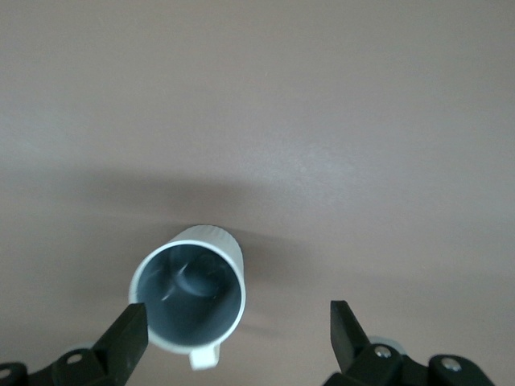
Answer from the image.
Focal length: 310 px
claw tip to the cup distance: 138 millimeters
